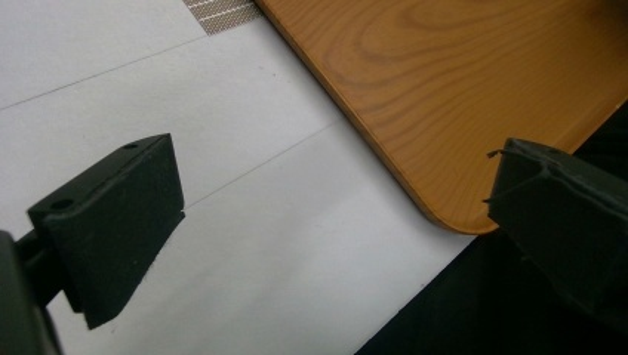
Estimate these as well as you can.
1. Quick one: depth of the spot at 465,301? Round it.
18 centimeters.
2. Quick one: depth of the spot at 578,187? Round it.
6 centimeters.
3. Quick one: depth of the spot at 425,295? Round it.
18 centimeters.
